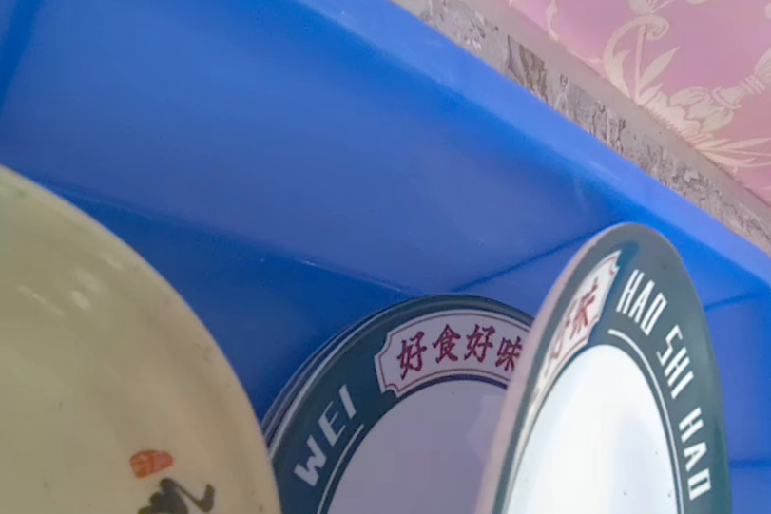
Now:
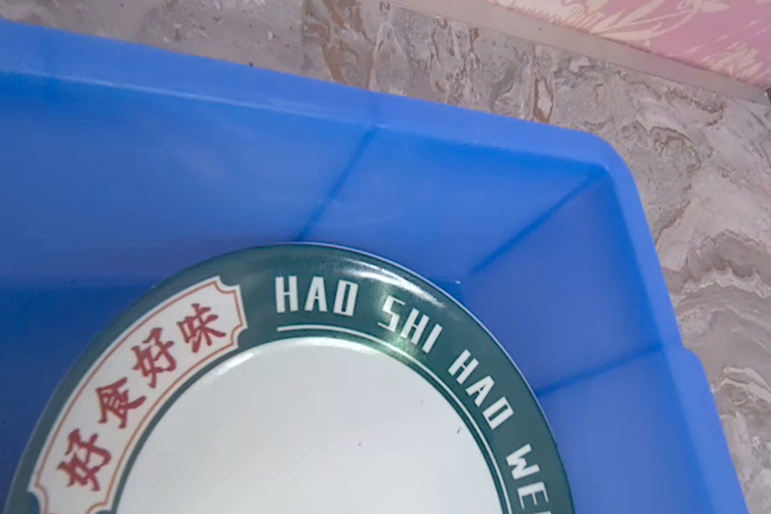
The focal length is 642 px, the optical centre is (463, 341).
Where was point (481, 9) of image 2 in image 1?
[622, 101]
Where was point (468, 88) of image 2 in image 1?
hidden
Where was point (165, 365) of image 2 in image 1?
[406, 365]
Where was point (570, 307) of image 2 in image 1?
hidden
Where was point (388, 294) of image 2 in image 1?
moved
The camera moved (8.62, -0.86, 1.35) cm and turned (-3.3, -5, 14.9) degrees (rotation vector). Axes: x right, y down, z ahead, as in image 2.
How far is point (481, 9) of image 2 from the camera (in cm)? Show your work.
In image 1: (622, 101)
Lens distortion: small, but non-square pixels can throw off triangulation
Depth by eye ≈ 39.4 cm
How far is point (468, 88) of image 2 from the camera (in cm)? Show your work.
In image 1: hidden, so can't triangulate
Depth by eye ≈ 35.0 cm
